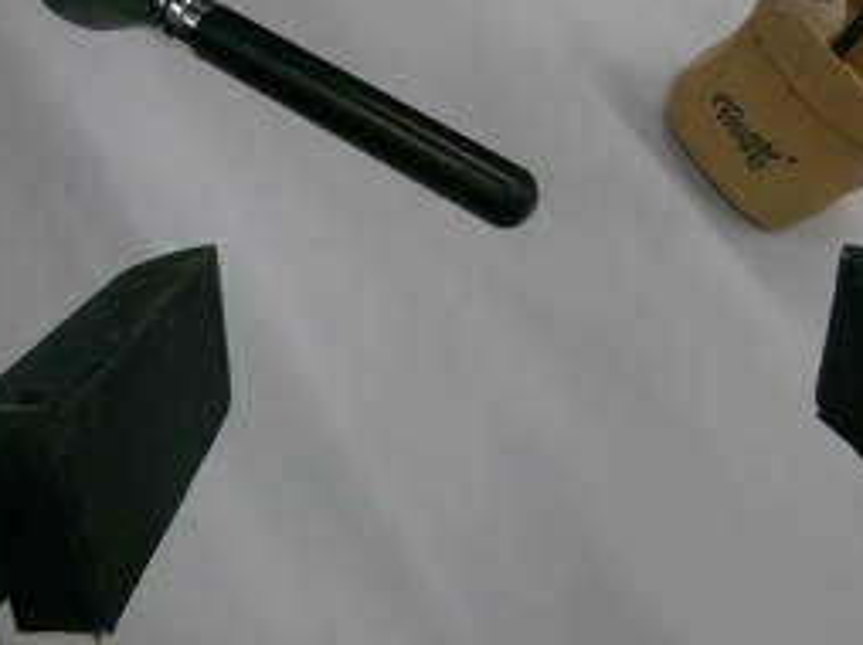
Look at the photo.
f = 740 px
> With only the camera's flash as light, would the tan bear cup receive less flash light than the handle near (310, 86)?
yes
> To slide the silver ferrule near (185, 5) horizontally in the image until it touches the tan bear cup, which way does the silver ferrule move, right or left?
right
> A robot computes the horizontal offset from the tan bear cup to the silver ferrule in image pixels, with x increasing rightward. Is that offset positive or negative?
negative
